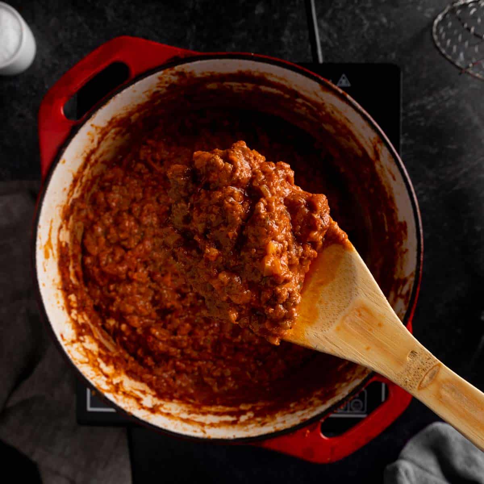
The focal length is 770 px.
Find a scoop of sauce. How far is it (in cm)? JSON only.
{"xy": [245, 235], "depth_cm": 46.3}
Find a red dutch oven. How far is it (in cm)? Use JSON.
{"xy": [102, 144], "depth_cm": 58.7}
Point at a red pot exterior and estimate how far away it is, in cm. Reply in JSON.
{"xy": [61, 132], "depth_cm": 54.7}
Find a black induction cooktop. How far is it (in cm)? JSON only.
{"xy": [378, 106], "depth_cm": 58.4}
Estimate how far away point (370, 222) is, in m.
0.60
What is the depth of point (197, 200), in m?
0.47
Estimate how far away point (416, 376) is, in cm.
46.7
